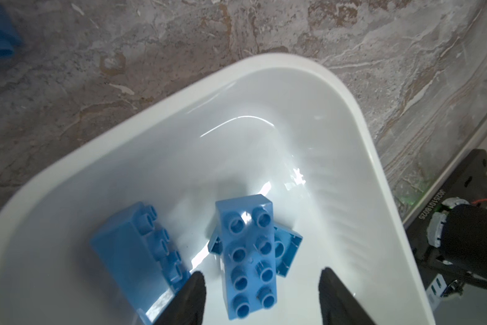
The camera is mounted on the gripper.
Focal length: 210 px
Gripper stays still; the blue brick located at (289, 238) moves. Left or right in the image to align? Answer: Left
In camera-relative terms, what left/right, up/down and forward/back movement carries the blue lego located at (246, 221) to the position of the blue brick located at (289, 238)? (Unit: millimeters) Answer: Right 30 mm, down 22 mm and forward 39 mm
